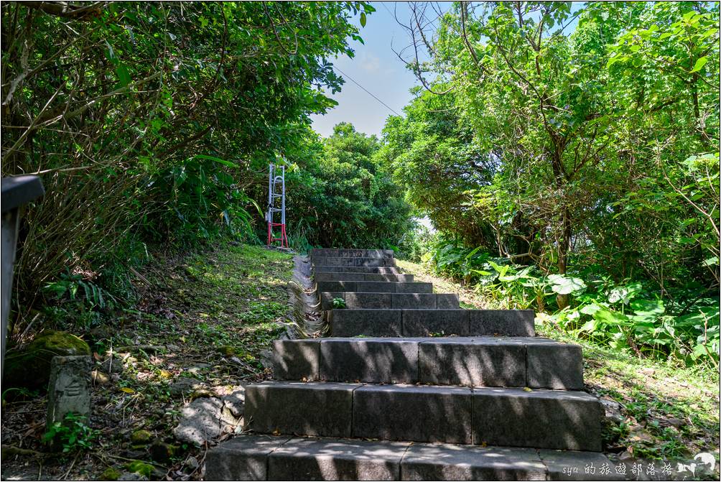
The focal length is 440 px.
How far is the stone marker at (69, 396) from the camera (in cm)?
216.6
